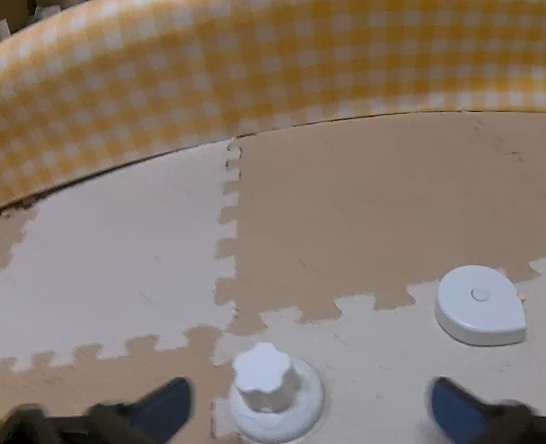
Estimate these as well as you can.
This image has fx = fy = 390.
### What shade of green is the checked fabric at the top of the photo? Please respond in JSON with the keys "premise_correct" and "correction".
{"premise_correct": false, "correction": "The checked fabric is not green; it is yellow and white."}

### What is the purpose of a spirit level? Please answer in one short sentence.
A spirit level shows whether a surface is horizontal or vertical.

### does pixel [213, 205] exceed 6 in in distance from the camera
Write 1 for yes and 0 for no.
1

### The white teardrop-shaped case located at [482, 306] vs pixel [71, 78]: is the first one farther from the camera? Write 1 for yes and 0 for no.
0

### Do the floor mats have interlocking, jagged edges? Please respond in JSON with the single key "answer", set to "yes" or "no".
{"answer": "yes"}

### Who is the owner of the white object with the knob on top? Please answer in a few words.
Cannot tell from the photo.

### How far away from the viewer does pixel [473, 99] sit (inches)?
17.4

